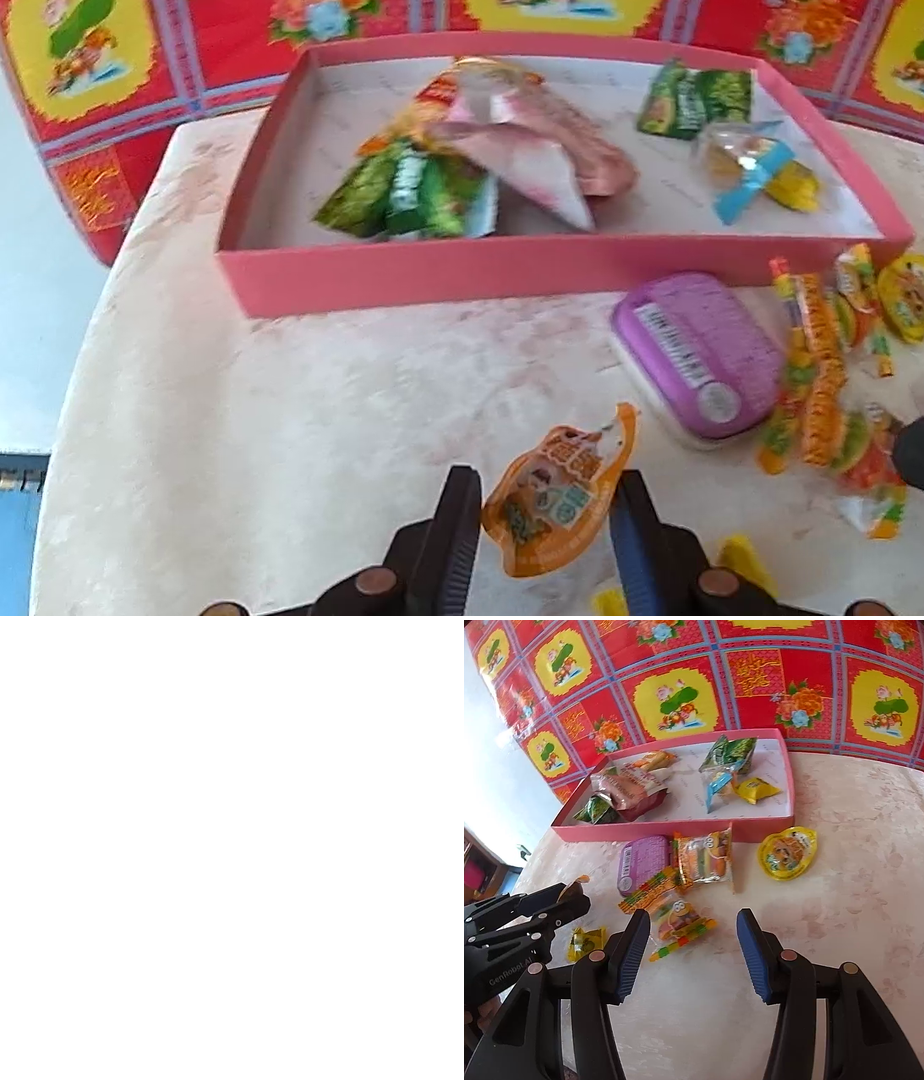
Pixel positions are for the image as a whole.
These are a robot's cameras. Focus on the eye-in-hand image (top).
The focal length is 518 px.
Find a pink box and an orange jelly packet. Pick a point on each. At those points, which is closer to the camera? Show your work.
Pink box: at (563, 280), depth ≈ 17.6 cm
Orange jelly packet: at (554, 499), depth ≈ 11.0 cm
Comparison: 11.0 < 17.6
Closer: orange jelly packet
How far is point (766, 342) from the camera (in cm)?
15.9
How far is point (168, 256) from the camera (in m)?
0.176
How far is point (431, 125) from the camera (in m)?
0.157
